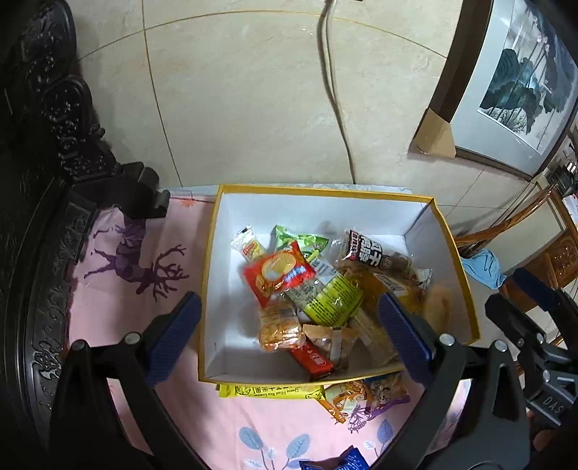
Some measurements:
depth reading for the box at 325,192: 11.2 inches.
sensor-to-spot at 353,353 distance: 10.2 inches.
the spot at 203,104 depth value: 11.3 inches.
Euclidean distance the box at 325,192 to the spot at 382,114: 7.8 inches.
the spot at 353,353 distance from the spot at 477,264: 30.6 inches.
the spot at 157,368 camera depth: 2.4 inches.
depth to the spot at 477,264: 25.4 inches.
